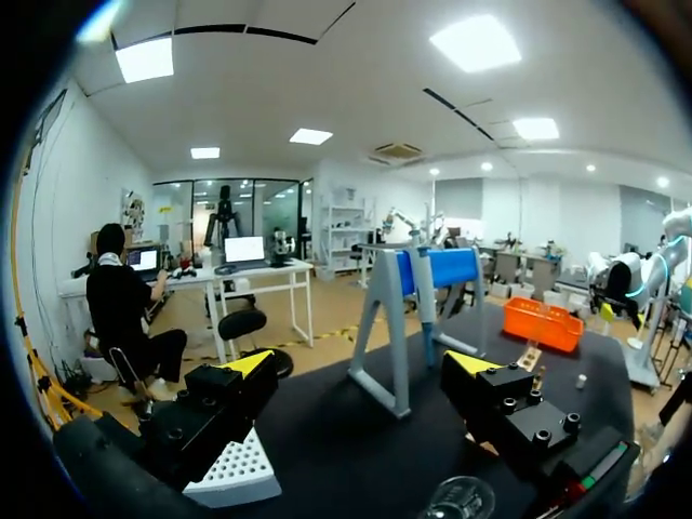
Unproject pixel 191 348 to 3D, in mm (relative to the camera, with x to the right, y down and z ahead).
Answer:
(-1560, 736, 1663)

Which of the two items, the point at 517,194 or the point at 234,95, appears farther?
the point at 517,194

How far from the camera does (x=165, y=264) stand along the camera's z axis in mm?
3459

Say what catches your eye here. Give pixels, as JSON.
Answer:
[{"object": "stopper", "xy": [582, 381]}, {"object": "beaker", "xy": [458, 502]}]

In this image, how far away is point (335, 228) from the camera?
469.7 cm

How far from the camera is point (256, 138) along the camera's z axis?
322.6 cm

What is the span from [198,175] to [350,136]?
379.6 cm

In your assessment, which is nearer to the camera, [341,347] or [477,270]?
[477,270]

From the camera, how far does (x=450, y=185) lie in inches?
227.50

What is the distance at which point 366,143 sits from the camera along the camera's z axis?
3.70m

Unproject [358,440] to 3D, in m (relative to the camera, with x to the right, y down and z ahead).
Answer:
(0.001, 0.259, 0.281)

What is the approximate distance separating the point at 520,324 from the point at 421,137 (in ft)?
11.88

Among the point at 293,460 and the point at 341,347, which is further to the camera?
the point at 341,347

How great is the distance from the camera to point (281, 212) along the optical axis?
5.67 meters

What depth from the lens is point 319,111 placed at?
2493mm

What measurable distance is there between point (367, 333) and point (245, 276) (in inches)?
54.14

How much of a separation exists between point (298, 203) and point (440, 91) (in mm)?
4796

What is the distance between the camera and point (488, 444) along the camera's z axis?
0.742 feet
